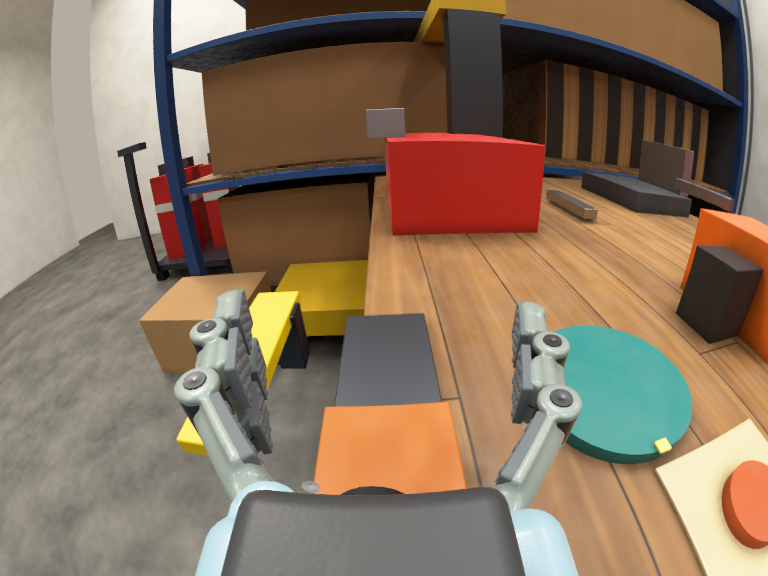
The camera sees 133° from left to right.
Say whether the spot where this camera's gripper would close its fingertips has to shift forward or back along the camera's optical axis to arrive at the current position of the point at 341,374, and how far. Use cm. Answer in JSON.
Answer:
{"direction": "forward", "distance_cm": 18.2}

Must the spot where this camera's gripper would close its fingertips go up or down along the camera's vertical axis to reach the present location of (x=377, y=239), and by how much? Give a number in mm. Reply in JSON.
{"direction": "up", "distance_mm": 123}

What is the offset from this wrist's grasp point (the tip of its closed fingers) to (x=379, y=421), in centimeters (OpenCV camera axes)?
(-0.3, 7.3, 6.7)

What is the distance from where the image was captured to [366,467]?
179mm

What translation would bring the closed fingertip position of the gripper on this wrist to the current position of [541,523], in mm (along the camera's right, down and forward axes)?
(27, 23, -103)

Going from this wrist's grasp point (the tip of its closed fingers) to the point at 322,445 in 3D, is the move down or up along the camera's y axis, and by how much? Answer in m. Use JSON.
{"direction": "down", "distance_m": 0.085}

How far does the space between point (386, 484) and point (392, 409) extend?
0.060m

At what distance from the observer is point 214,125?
5.053 ft

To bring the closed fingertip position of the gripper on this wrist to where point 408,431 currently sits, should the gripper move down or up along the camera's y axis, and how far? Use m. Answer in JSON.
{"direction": "down", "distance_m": 0.077}

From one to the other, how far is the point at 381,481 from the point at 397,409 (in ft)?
0.193

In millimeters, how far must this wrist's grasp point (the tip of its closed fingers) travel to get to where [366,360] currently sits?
210

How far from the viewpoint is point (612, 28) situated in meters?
1.219

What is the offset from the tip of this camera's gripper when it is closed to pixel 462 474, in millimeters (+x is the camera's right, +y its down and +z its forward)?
(46, 93, 25)

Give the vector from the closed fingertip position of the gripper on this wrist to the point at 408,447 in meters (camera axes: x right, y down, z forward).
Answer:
(0.015, 0.083, 0.046)

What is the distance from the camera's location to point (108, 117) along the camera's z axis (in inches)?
130.76

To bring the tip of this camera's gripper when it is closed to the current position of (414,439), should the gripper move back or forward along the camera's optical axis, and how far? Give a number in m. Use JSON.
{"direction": "forward", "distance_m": 0.052}

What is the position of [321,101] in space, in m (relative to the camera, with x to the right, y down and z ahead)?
(-0.326, -0.973, 1.518)

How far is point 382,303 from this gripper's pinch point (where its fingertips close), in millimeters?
328

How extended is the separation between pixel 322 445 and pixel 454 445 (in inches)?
3.32

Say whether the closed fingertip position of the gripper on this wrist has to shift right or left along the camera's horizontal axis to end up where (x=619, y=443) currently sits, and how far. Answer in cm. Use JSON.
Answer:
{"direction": "right", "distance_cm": 20.2}
